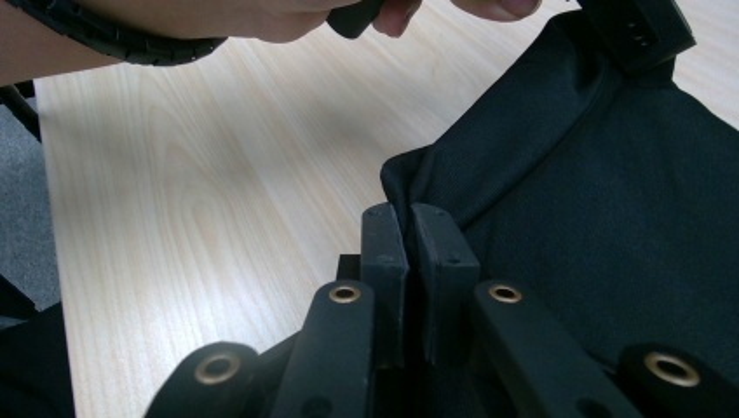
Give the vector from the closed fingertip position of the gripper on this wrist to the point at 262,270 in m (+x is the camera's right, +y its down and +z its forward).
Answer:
(-0.059, 0.023, 0.067)

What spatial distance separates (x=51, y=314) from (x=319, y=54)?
0.863ft

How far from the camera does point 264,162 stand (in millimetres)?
220

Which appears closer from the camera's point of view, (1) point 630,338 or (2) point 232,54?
(1) point 630,338

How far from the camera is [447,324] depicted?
3.09 inches

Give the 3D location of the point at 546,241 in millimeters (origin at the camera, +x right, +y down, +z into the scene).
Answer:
(81, 15, 173)

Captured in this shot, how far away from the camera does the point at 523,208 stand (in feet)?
0.60

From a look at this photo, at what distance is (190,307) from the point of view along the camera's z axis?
16.9 centimetres

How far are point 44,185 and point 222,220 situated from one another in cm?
123.3

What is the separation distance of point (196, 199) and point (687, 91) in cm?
30.1

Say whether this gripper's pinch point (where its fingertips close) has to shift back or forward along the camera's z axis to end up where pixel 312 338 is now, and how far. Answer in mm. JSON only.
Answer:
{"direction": "back", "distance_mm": 53}

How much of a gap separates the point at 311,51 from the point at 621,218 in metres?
0.23

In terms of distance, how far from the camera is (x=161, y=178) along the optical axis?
0.707 feet

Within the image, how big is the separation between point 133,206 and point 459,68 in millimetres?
219

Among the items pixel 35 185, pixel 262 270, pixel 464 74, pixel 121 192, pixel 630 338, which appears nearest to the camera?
pixel 630 338

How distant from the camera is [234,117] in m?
0.24

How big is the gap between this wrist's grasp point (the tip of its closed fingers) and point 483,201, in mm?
81

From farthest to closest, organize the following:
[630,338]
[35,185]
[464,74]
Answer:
[35,185]
[464,74]
[630,338]

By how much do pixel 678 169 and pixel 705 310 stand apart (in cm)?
7.2

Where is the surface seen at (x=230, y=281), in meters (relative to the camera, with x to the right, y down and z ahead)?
(-0.064, 0.034, 0.176)

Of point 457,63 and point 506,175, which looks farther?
point 457,63

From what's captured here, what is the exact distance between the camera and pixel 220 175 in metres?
0.22

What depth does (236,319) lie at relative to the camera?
165mm

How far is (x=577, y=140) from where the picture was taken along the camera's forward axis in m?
0.20

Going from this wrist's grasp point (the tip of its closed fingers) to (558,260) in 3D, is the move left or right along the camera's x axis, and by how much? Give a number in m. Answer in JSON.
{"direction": "right", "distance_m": 0.076}

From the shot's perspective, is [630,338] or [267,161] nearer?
[630,338]

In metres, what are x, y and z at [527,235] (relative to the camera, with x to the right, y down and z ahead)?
(0.073, 0.013, 0.174)
